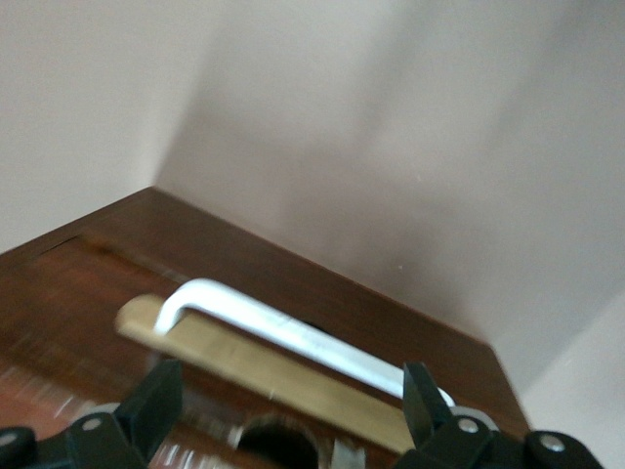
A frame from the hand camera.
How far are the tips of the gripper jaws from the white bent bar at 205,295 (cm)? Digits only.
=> 5.9
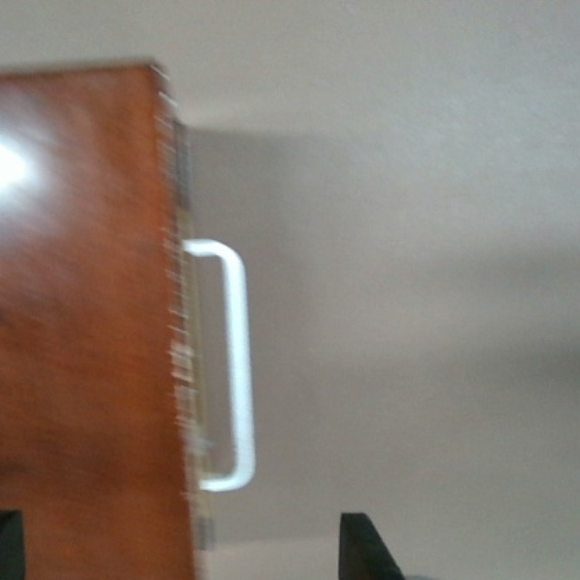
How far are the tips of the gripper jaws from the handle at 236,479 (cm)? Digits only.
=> 38.0
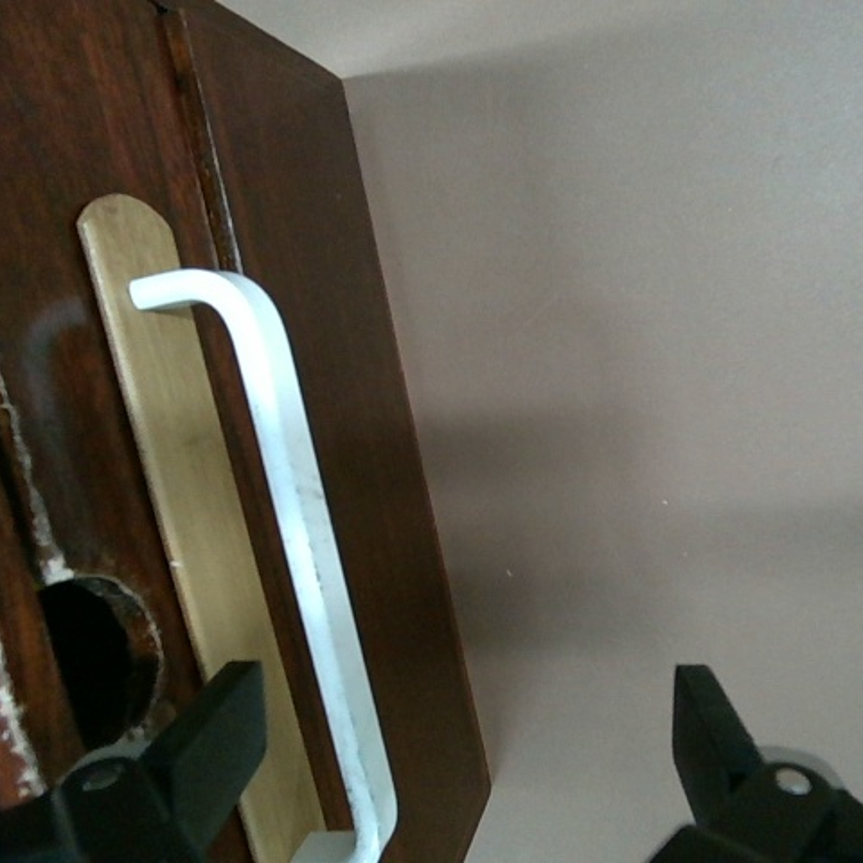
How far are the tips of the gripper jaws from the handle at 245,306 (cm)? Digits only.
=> 10.6
